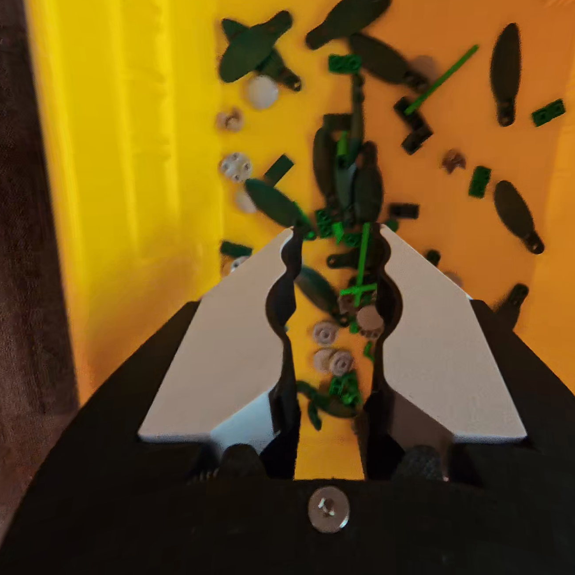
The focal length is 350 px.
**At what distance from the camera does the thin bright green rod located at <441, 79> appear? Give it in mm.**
163

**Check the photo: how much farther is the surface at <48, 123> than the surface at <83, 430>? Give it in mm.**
28

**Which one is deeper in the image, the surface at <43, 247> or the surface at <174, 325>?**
surface at <43, 247>

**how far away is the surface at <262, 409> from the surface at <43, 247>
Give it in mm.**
1132

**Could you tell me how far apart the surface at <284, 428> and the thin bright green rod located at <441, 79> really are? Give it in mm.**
176

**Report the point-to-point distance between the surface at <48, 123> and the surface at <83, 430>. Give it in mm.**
79

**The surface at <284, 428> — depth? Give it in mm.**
82

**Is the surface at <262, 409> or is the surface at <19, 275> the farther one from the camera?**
surface at <19, 275>

